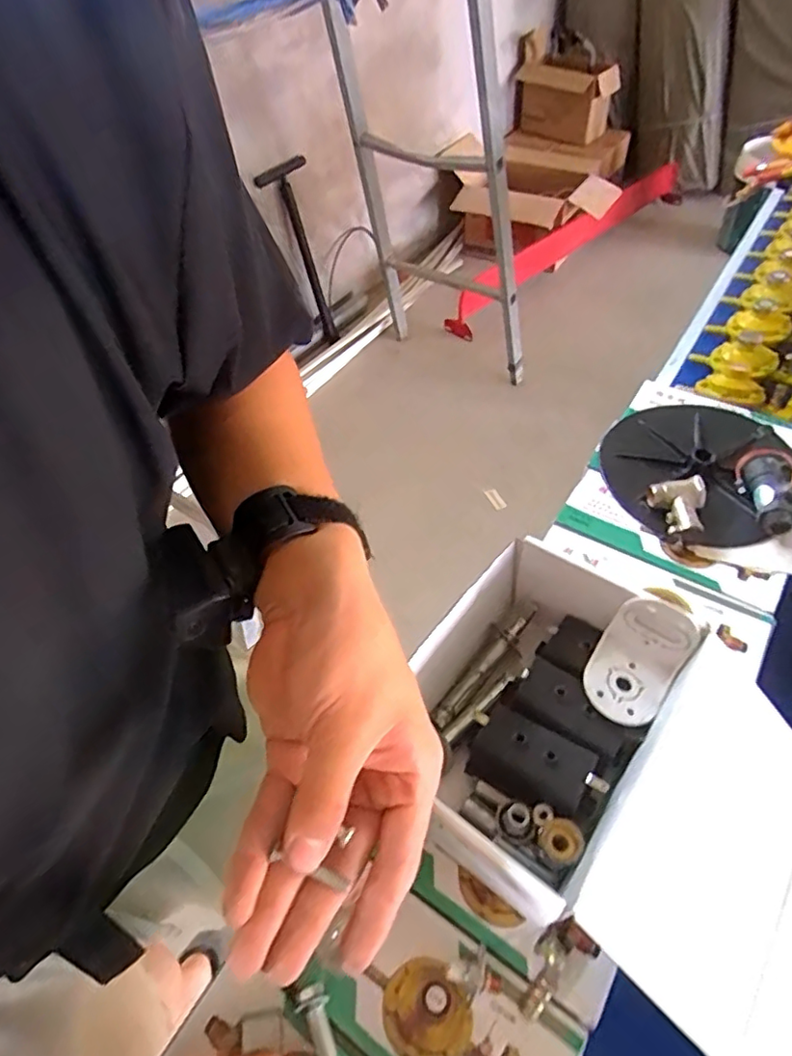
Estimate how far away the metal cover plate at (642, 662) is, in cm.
35.4
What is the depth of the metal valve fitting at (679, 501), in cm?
49.0
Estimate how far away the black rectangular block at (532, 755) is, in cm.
35.5
